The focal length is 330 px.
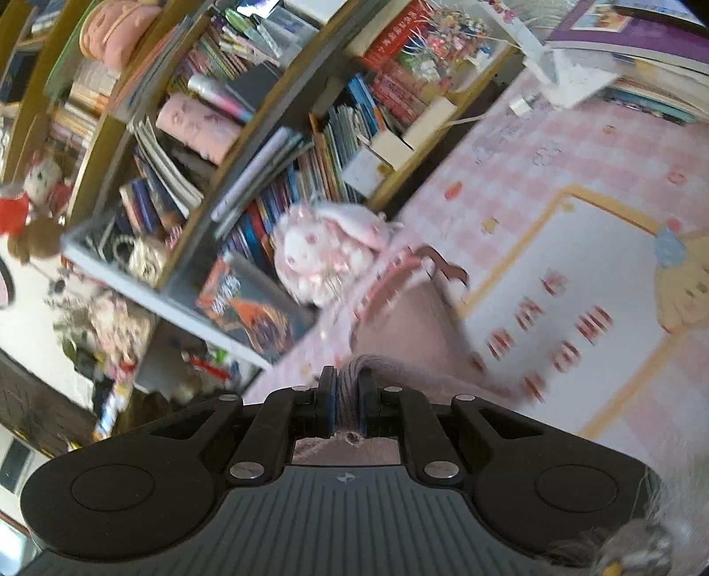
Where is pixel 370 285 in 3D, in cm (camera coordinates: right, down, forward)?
(4.7, -1.6, 55.8)

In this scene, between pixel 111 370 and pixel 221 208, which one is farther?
pixel 111 370

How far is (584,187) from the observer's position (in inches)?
10.30

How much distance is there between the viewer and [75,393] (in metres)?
1.21

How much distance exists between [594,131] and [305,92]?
1.774 ft

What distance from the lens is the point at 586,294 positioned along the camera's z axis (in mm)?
220

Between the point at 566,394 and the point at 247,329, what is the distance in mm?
634

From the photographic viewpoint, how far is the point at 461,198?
1.483 feet

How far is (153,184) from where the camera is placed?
0.61m

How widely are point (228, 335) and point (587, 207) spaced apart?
0.72 metres

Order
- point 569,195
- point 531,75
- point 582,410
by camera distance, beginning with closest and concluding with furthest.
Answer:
point 582,410, point 569,195, point 531,75

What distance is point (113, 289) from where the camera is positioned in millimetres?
680

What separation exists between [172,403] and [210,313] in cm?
35.4

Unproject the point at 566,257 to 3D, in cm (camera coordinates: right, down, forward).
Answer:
(20.7, -3.5, 25.4)

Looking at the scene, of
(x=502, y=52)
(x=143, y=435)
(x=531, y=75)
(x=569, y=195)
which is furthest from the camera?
(x=502, y=52)

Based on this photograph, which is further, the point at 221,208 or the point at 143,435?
the point at 221,208

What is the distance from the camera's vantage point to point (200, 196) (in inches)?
21.75

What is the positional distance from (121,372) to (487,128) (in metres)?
1.16

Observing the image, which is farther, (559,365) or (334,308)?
(334,308)

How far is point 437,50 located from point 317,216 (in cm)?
40.8

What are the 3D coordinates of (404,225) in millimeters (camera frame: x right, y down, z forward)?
(108, -123, 567)

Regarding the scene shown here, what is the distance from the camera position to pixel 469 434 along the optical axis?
7.1 centimetres

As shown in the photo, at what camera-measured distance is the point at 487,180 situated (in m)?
0.42
